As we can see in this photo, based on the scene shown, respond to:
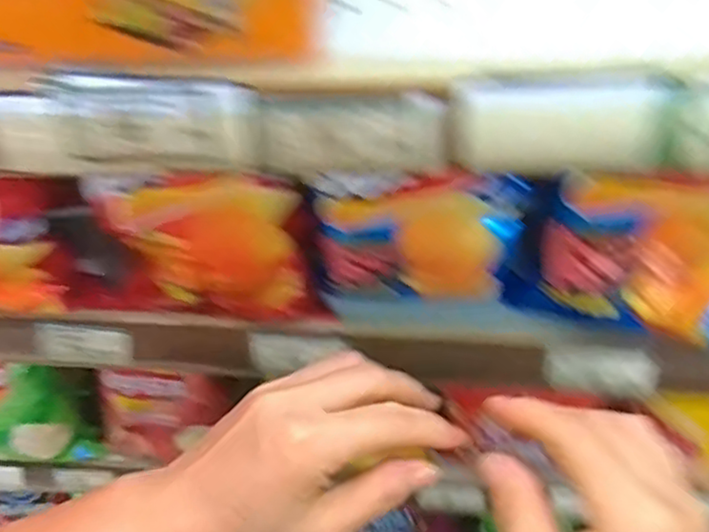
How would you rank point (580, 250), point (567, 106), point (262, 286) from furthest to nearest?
1. point (262, 286)
2. point (580, 250)
3. point (567, 106)

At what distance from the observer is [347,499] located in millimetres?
297

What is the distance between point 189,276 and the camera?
0.418 m

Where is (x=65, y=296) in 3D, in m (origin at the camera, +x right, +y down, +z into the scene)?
(-0.184, 0.019, 0.451)

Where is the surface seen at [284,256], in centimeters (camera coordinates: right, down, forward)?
(-4.2, -0.5, 42.4)

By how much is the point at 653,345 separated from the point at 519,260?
0.090 m

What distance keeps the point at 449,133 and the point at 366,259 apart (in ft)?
0.450

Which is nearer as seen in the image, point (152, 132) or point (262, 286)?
point (152, 132)

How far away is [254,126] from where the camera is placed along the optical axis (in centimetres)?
29.6

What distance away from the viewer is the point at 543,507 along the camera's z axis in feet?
0.901

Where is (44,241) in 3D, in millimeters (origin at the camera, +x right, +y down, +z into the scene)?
(-173, -14, 397)

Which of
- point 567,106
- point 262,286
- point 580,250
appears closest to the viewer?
point 567,106

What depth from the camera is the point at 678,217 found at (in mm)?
360

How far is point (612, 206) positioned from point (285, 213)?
0.178 m

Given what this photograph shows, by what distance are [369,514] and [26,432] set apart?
0.478 m

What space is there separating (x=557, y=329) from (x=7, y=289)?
1.076 ft

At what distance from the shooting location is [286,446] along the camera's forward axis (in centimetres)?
28.0

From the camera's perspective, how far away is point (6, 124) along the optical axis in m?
0.304

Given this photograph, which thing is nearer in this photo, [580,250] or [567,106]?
[567,106]

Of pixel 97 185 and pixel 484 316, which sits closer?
pixel 97 185

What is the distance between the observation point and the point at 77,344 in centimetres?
48.5

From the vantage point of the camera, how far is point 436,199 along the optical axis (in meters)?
0.380

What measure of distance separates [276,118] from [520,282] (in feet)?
0.660
